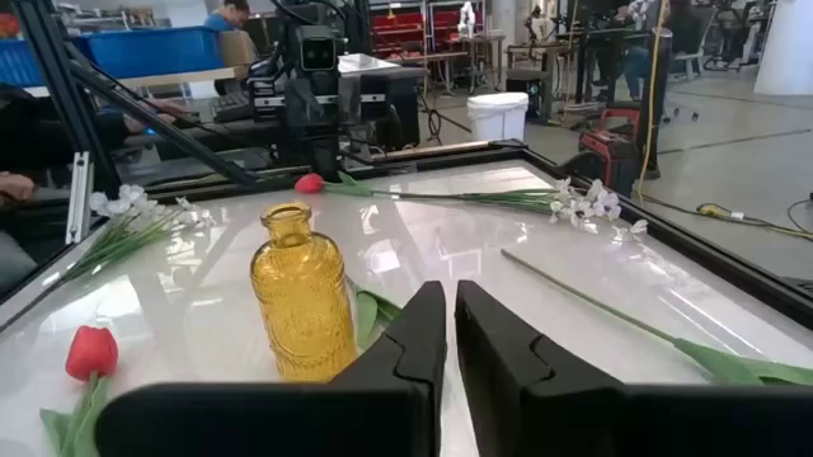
Q1. If the gripper's shell got scuffed by the green leaf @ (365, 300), which side, left or right in the camera's view, would the scuff least likely be on?
[a] left
[b] right
A1. b

Q2. If I rotate the picture 270 degrees clockwise, is the gripper above or below the green leaf?
[a] above
[b] below
A2. a

